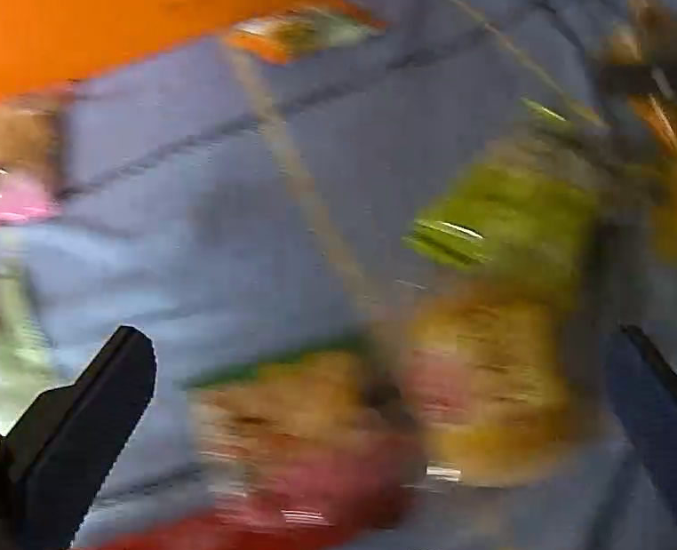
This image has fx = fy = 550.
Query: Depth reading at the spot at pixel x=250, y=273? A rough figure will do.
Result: 23cm
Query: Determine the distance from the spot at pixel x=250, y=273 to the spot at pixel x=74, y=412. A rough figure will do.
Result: 15cm
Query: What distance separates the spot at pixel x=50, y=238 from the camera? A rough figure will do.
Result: 25cm
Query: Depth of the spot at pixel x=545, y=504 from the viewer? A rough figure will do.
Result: 17cm
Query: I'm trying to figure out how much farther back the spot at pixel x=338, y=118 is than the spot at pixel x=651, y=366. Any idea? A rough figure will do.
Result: 19cm
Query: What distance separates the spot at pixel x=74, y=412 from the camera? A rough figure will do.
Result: 8cm
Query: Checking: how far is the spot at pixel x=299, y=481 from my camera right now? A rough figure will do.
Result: 18cm
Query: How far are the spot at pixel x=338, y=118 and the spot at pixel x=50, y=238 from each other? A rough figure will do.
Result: 16cm
